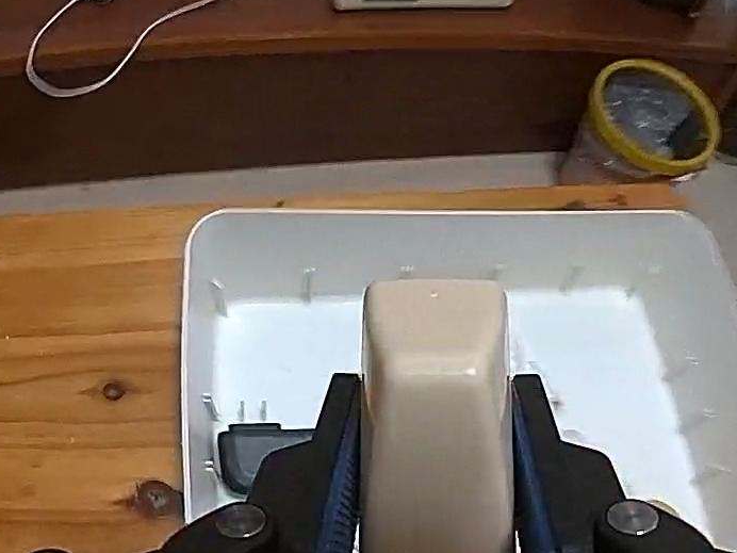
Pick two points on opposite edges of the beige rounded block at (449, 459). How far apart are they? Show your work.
Real size ~ 2.3 cm
Edges: (361, 459), (511, 459)
Apparent size = 511 - 361 = 150 px
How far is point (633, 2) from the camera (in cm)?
123.3
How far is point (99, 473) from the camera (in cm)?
30.7
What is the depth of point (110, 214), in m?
0.40
